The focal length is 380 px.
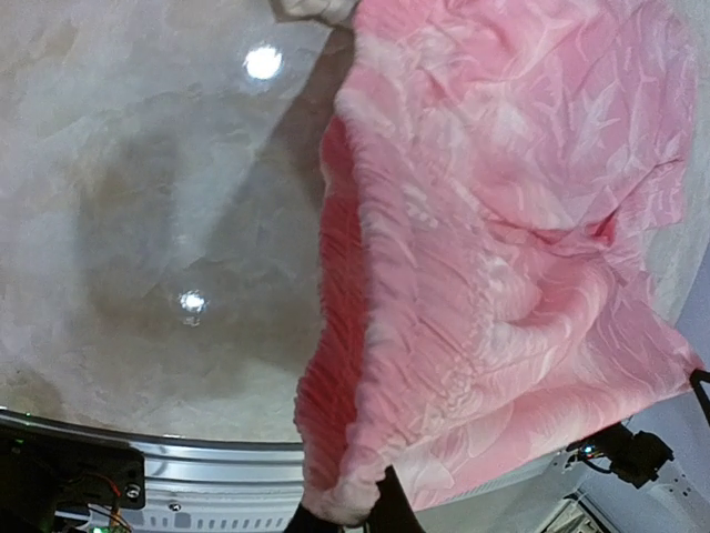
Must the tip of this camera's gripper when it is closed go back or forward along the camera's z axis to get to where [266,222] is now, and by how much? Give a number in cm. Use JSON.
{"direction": "forward", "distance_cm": 10.9}

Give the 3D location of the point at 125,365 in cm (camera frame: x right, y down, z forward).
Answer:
(-13.9, 6.5, 19.8)

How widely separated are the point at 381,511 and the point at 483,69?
0.740 feet

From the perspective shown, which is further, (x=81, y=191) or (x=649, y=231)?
(x=649, y=231)

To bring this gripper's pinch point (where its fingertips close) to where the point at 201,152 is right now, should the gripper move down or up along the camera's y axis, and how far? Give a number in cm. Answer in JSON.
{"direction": "up", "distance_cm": 10.7}

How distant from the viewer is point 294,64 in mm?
175

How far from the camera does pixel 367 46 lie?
0.169 meters

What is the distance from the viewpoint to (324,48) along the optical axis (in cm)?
17.7

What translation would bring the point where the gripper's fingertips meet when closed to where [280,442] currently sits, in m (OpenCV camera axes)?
(-0.056, 0.087, 0.172)

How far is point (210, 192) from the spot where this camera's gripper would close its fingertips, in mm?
147

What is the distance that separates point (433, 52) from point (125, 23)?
0.536 ft

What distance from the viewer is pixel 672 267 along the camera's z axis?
1.471 feet

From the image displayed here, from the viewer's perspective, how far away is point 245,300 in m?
0.213

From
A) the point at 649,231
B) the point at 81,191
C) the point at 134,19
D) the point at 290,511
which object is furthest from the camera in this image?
the point at 649,231

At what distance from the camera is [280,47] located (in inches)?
6.66

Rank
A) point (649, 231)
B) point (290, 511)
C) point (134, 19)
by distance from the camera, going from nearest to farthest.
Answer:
point (290, 511) → point (134, 19) → point (649, 231)

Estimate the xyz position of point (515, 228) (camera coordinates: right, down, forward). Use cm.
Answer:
(11.8, -2.4, 25.6)

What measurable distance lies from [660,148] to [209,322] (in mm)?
472

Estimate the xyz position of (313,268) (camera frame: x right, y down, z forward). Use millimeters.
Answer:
(-23, 4, 222)

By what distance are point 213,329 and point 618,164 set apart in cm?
36.9

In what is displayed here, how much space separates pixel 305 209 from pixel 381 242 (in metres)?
0.107

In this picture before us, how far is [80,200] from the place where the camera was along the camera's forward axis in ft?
0.519

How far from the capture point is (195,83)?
6.34 inches

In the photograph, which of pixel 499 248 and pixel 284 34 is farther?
pixel 499 248

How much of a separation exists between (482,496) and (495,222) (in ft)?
1.392

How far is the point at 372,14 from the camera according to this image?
16.5 cm

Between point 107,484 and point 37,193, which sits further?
point 107,484
